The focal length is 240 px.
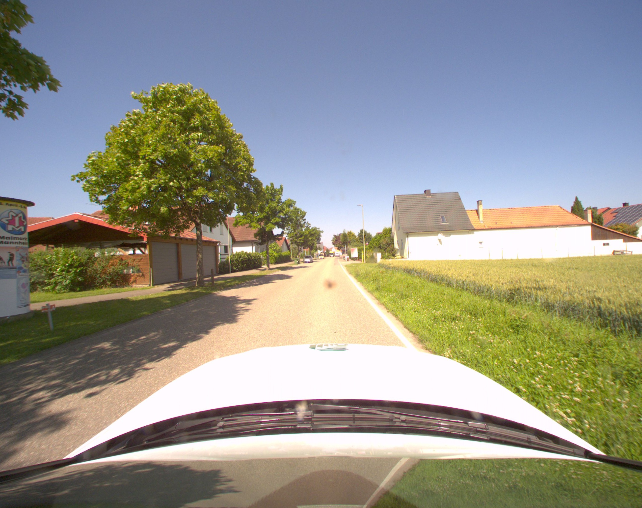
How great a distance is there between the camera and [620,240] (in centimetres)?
3088

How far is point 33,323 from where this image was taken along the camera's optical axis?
20.8 ft

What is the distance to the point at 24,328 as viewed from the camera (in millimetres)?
5927

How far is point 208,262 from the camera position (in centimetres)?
2145

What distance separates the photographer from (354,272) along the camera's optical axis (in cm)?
1730

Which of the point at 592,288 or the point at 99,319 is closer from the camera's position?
the point at 592,288

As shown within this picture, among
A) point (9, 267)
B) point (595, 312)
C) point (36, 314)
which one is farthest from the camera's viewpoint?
point (36, 314)

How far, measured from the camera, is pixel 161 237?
45.1 ft

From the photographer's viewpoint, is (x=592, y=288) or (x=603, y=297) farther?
(x=592, y=288)

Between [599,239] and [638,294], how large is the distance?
39.6 metres

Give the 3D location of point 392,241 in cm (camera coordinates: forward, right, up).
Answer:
(4306, 1207, 201)

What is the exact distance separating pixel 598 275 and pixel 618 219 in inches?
2488

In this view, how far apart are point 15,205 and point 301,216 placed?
42913 millimetres

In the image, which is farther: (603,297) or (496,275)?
(496,275)

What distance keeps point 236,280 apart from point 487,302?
49.0ft

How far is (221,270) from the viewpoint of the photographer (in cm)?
2309

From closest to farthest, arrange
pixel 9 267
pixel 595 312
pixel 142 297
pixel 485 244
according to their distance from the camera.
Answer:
pixel 595 312 < pixel 9 267 < pixel 142 297 < pixel 485 244

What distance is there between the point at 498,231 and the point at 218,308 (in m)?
36.1

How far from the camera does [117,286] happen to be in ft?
47.2

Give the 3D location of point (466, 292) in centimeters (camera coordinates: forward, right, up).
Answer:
(810, 475, -132)

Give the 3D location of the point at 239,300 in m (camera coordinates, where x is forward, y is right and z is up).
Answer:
(8.73, -3.14, -1.70)

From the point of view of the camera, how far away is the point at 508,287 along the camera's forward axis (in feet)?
20.6

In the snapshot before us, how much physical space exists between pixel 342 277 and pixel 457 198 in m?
28.5
